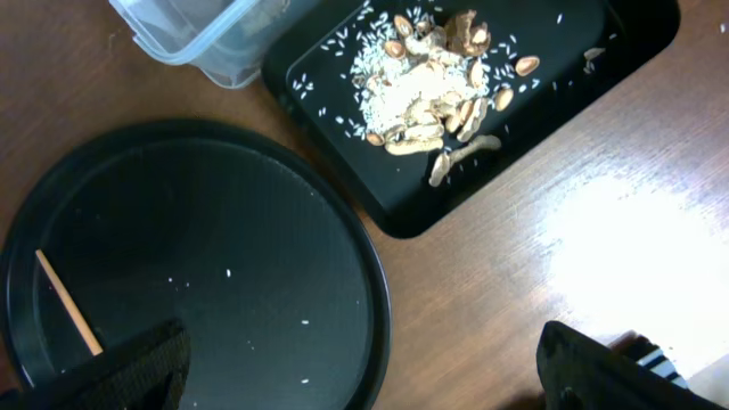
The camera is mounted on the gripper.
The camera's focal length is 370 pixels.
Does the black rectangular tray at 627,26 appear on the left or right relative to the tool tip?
Right, judging by the image.
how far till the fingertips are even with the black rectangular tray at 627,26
259 millimeters along the approach axis.
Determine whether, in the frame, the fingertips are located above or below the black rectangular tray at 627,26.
The fingertips appear below the black rectangular tray at 627,26 in the frame.
